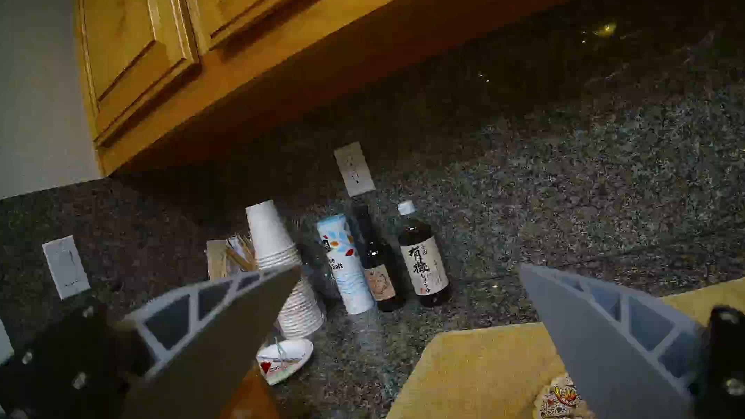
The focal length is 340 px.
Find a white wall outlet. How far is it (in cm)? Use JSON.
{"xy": [348, 156], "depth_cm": 73.6}
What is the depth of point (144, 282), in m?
0.671
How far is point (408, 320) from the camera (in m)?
0.606
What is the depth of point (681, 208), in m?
0.529
